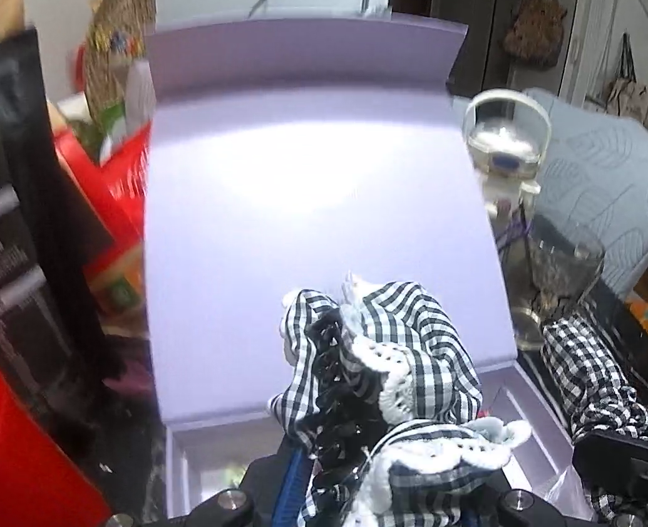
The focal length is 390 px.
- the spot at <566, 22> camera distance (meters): 1.337
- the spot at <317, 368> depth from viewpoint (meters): 0.094
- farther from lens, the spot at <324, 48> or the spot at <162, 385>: spot at <324, 48>
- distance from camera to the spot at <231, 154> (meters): 0.235
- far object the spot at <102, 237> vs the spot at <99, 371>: spot at <99, 371>
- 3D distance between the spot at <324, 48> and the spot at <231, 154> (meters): 0.100
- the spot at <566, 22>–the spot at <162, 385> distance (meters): 2.121
